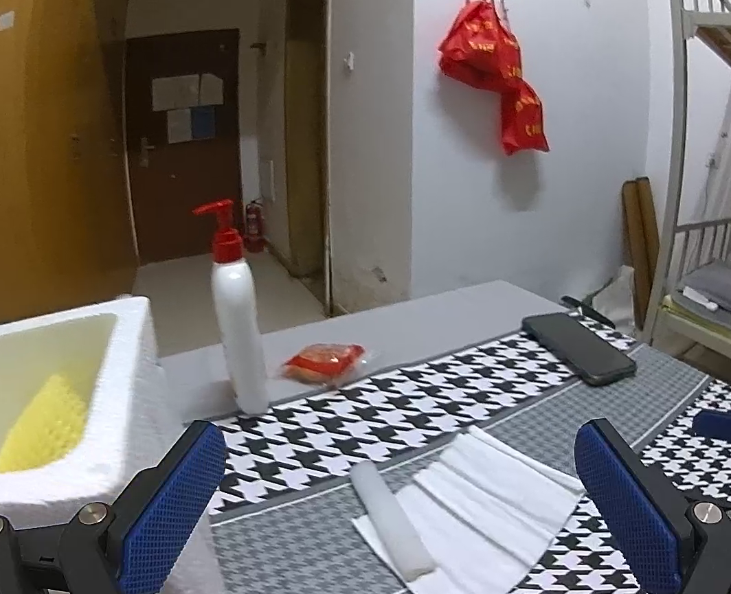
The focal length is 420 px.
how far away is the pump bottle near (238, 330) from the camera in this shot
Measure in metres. 0.357 metres
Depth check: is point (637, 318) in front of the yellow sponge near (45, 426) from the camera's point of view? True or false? false
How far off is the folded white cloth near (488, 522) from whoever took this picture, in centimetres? 25.5 centimetres
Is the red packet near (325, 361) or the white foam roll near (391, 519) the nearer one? the white foam roll
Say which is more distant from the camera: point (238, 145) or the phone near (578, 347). point (238, 145)
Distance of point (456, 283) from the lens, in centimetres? 163.6 centimetres
